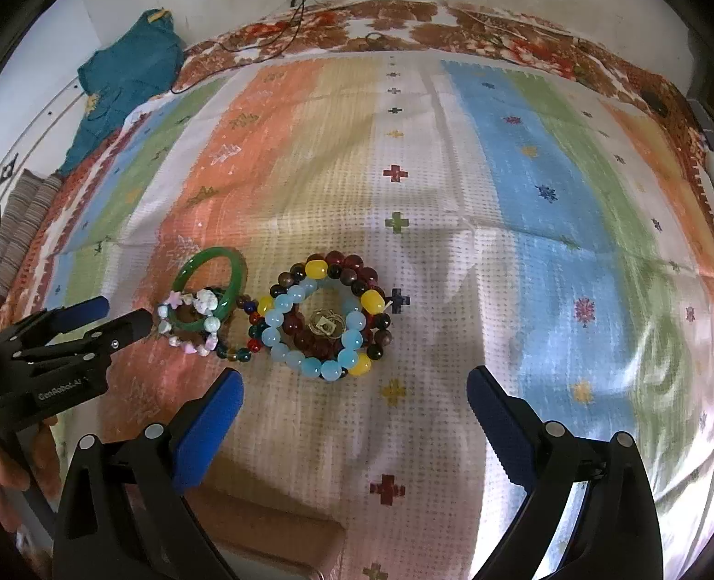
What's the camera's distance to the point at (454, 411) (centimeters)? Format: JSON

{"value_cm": 14.2}

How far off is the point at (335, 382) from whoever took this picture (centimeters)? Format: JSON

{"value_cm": 16.2}

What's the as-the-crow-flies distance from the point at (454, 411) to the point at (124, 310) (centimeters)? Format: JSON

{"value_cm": 28.2}

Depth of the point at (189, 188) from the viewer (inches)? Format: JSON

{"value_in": 10.0}

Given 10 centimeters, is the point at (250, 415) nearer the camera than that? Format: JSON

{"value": false}

